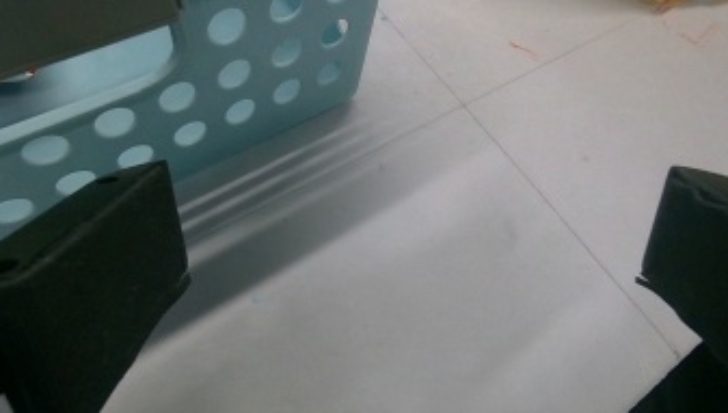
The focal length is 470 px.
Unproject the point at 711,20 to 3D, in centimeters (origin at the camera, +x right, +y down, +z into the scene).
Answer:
(16.2, -8.7, 21.3)

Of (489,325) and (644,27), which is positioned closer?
(489,325)

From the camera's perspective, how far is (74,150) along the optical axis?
10.9 centimetres

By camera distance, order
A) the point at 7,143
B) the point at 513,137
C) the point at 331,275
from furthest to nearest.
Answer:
the point at 513,137, the point at 331,275, the point at 7,143

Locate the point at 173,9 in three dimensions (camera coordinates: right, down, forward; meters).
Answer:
(-0.031, -0.032, 0.079)

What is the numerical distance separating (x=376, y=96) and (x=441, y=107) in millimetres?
24

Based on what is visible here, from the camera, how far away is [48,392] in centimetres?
5.7

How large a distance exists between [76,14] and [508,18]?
17.2 cm

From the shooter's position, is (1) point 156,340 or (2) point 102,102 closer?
(2) point 102,102

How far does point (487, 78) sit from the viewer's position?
181mm

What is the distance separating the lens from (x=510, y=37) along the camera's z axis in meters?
0.193

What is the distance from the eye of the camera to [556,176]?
0.163 meters

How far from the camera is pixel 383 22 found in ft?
0.619

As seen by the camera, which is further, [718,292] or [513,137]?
[513,137]

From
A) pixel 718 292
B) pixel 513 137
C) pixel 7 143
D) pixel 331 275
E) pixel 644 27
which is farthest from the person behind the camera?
pixel 644 27

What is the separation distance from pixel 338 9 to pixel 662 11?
0.174 metres

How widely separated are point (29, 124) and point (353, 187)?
8.5 centimetres

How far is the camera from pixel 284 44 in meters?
0.123

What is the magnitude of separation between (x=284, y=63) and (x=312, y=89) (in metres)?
0.019

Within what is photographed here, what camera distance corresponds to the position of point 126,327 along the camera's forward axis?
0.232 feet

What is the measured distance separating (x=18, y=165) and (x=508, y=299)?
0.129m

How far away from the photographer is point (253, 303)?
132mm

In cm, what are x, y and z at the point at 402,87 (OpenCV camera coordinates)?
(1.5, -4.4, 17.4)
